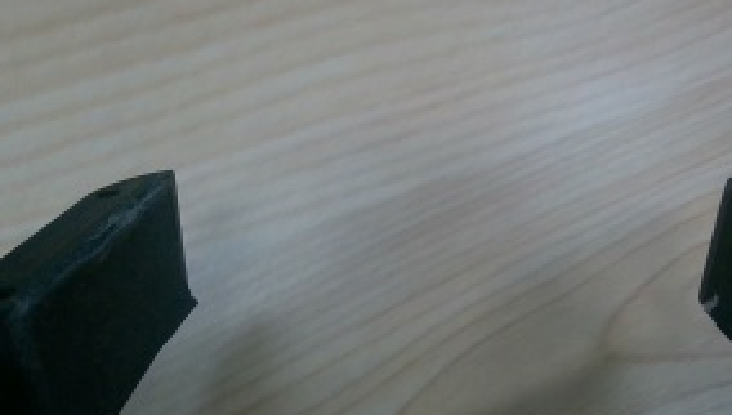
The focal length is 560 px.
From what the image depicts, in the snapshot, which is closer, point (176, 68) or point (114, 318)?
point (114, 318)

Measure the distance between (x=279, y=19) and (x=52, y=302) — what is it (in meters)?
0.107

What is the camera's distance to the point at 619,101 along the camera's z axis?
0.136 metres

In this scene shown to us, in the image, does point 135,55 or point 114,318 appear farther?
point 135,55

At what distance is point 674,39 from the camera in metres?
0.145

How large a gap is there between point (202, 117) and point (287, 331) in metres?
0.057

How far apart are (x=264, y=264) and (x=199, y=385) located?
1.04 inches

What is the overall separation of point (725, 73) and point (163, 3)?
0.151m

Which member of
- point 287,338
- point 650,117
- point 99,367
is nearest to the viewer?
point 99,367

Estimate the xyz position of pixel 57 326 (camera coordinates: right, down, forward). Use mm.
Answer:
(-34, 13, 64)

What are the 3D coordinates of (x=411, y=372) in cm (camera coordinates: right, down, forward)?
(0.9, 3.2, 11.1)

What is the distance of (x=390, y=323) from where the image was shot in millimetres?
115

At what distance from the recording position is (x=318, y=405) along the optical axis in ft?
0.356

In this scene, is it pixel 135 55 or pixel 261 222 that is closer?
pixel 261 222

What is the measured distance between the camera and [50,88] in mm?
141

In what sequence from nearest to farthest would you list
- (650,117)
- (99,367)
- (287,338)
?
1. (99,367)
2. (287,338)
3. (650,117)

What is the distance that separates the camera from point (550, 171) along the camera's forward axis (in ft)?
0.422

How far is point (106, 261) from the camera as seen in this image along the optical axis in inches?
2.84

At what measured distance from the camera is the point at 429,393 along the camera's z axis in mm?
109

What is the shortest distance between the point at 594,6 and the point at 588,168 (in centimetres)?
5.3

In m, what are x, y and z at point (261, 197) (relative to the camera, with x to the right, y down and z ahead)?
(-0.023, -0.002, 0.127)

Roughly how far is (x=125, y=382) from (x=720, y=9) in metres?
0.169

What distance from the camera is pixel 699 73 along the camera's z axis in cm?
14.0
